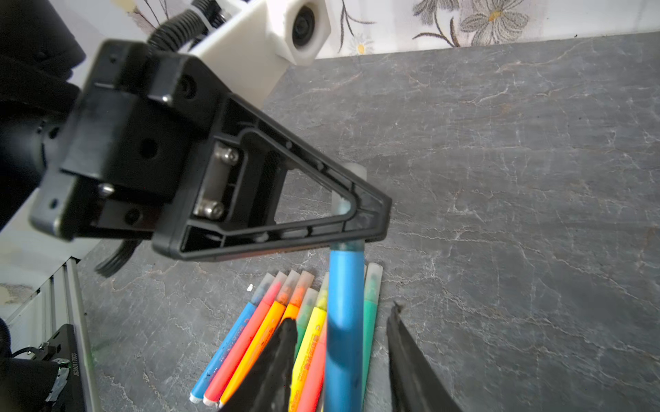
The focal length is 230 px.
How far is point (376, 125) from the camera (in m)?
0.381
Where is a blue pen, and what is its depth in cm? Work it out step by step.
Position in the image: (344, 321)
Opposite edges: (327, 325), (362, 326)
Size in pixels = sqrt((362 - 327)**2 + (326 - 325)**2) = 35 px
True size ~ 1.3 cm
Depth = focal length * true size / size in pixels = 230 * 1.3 / 35 = 8.5 cm
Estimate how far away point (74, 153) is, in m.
0.072
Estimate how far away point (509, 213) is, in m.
0.230
